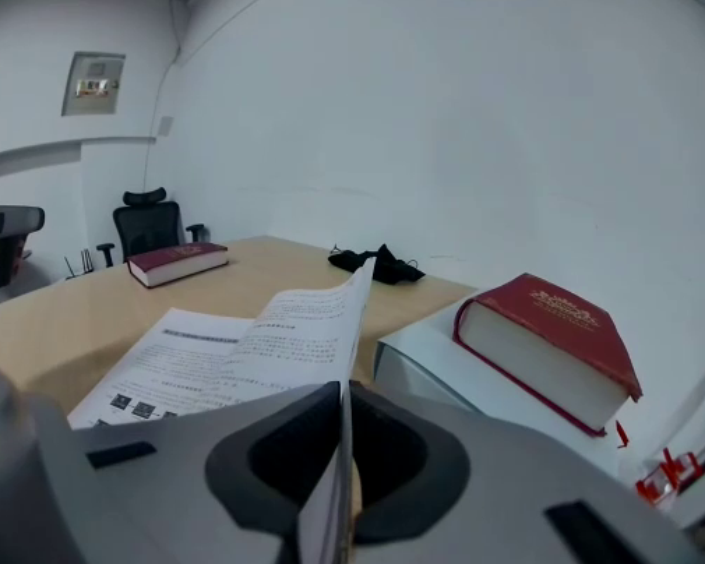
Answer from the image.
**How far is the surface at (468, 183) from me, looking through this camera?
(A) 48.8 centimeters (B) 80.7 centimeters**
A

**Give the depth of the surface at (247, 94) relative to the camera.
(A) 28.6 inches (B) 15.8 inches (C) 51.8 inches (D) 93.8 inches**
A

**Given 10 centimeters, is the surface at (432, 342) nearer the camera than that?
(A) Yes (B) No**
B

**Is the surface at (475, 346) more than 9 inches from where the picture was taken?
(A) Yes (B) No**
B

